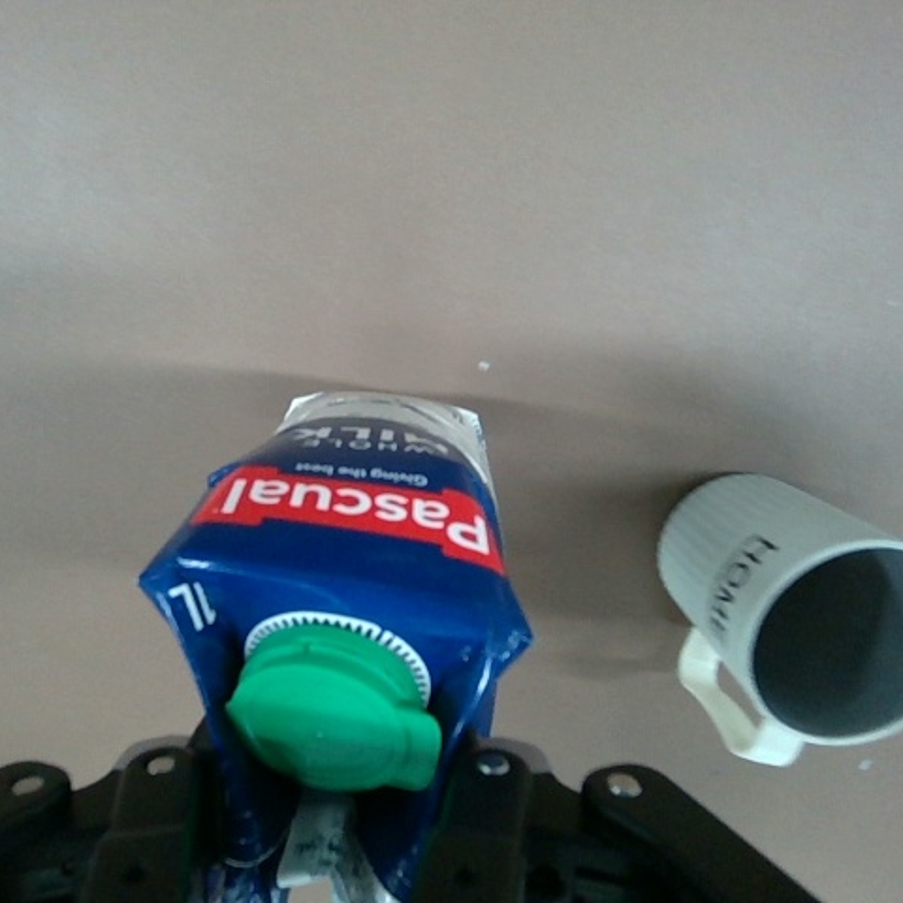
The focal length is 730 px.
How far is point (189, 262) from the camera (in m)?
0.32
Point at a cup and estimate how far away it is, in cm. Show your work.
Location: (839, 621)
Endpoints: (739, 756), (852, 517)
Span in the image = √((852 - 739)² + (756 - 517)²) = 264 px
True span ≈ 10.6 cm
Distance = focal length × true span / span in the image = 730 × 10.6 / 264 = 29.3 cm
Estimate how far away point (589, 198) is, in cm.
31.3
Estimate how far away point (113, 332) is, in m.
0.33
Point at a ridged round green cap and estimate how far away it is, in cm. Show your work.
Location: (326, 706)
Endpoints: (245, 665), (436, 761)
Span in the image = √((436 - 245)² + (761 - 665)²) = 214 px
True span ≈ 3.4 cm
Distance = focal length × true span / span in the image = 730 × 3.4 / 214 = 11.6 cm
